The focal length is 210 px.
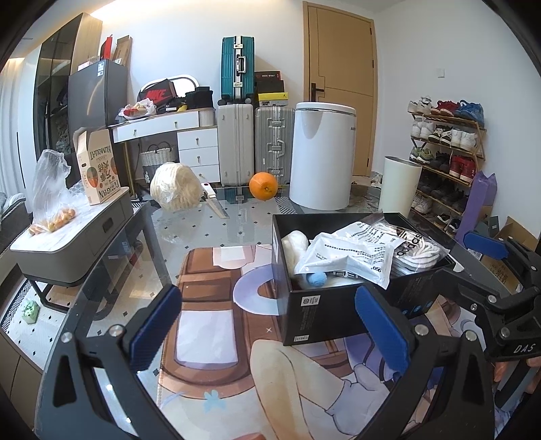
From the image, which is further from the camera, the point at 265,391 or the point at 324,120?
the point at 324,120

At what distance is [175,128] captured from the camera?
1453mm

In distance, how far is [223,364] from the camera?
5.70 inches

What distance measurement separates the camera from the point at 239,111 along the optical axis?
147.1 cm

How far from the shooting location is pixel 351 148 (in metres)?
0.394

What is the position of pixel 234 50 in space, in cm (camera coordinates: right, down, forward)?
(-28.7, -141.6, 122.9)

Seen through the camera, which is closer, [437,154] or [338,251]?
[338,251]

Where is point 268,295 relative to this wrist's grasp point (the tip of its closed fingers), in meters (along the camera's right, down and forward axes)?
(-0.001, 0.043, 0.090)

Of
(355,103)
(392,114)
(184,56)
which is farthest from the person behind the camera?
(355,103)

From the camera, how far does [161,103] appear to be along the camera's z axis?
1.489 m

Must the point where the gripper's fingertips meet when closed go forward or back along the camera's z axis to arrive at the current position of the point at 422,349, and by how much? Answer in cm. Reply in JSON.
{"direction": "back", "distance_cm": 8.3}

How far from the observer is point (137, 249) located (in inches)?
11.43

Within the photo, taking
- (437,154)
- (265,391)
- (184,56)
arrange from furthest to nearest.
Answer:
(184,56), (437,154), (265,391)

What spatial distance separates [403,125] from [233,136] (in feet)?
5.631

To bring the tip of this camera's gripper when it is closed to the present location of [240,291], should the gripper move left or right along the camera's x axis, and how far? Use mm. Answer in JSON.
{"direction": "left", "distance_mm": 33}

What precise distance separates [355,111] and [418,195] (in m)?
1.661

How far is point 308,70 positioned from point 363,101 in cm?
74.9

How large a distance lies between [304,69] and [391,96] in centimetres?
100.5

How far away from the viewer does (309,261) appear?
16.6 cm

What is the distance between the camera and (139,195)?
1783mm

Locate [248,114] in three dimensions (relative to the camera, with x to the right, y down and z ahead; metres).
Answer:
(-0.172, -0.883, 1.498)

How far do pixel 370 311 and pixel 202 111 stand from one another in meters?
1.762

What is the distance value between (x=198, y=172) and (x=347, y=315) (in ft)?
5.775

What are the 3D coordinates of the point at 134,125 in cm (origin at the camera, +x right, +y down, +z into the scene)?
(-115.4, -85.2, 135.4)

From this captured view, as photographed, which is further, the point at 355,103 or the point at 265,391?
the point at 355,103

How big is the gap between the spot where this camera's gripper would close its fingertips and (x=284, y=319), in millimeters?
46

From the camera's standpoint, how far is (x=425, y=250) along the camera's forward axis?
15.8cm
